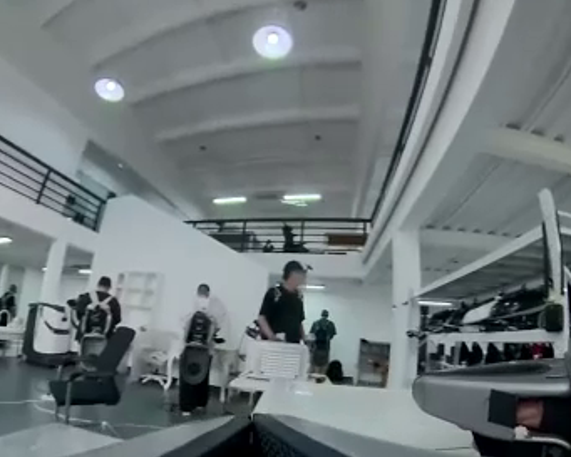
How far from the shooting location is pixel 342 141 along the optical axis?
20.211 feet

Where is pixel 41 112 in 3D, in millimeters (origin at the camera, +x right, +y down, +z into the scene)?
(-4134, -2338, 3238)

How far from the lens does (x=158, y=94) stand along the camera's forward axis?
4.921 meters

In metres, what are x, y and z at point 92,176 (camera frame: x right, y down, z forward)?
(-4.022, -1.307, 4.582)

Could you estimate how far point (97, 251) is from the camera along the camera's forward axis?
4071 millimetres

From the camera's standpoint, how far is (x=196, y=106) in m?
5.311

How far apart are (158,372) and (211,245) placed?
2248 millimetres

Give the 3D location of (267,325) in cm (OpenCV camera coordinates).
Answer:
(-16.5, 91.9, 226.8)

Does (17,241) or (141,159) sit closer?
(17,241)

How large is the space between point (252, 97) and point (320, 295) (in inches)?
178.59

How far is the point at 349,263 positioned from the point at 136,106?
232.79 inches

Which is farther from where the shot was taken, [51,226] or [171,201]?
[171,201]

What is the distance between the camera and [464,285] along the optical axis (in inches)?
71.64

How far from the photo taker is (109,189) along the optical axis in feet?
16.501

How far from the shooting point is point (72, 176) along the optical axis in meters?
3.976

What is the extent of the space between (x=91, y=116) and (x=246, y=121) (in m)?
3.310

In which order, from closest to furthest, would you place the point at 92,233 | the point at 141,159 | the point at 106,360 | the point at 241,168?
the point at 106,360 < the point at 92,233 < the point at 141,159 < the point at 241,168

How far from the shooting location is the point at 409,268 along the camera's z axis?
2.875 metres

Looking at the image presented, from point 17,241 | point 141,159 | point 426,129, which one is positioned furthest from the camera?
point 141,159

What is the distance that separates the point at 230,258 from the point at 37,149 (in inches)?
156.24

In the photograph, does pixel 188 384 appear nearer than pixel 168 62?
Yes

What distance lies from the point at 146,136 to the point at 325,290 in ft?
18.923

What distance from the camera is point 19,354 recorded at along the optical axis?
2.345 m
